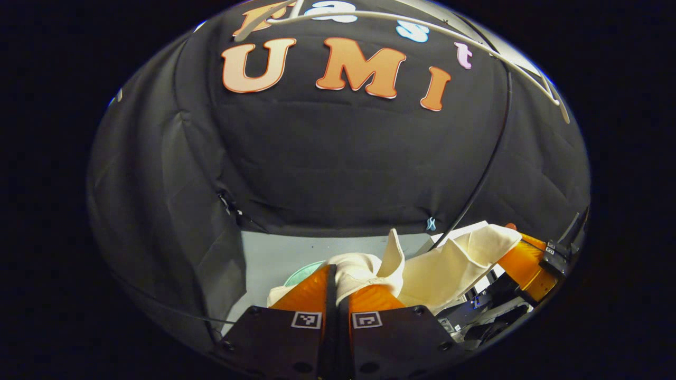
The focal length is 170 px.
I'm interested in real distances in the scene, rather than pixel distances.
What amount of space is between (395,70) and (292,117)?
1.864 feet

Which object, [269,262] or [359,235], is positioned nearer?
[269,262]

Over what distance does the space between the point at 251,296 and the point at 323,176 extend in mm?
1069

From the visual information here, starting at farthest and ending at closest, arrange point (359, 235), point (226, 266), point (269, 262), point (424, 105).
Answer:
point (359, 235) → point (269, 262) → point (226, 266) → point (424, 105)

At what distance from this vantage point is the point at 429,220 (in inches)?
55.31

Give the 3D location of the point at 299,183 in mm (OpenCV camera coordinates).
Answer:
(-225, -57, 954)

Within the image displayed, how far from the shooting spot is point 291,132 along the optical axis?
2.410 ft

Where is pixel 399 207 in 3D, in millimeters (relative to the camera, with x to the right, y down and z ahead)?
(469, 131, 1227)

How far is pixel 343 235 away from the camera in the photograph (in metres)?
1.337

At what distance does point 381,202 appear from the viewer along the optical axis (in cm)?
116.2

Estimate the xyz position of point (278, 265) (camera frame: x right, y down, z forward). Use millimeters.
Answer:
(-443, 612, 1080)

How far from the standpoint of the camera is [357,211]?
3.883 ft

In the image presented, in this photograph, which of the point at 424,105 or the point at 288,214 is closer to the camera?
the point at 424,105

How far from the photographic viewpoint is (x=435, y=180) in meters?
1.100

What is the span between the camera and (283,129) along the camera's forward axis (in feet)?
2.357

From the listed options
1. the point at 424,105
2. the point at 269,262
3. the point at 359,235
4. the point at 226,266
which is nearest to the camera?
the point at 424,105

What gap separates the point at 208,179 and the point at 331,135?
0.757 metres

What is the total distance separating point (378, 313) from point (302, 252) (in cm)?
126.2

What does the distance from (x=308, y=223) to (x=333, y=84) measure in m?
1.028

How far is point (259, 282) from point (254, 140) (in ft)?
3.451

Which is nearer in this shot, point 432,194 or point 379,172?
point 379,172

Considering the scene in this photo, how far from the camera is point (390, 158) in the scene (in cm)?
92.3

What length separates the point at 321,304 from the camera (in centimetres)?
7.8
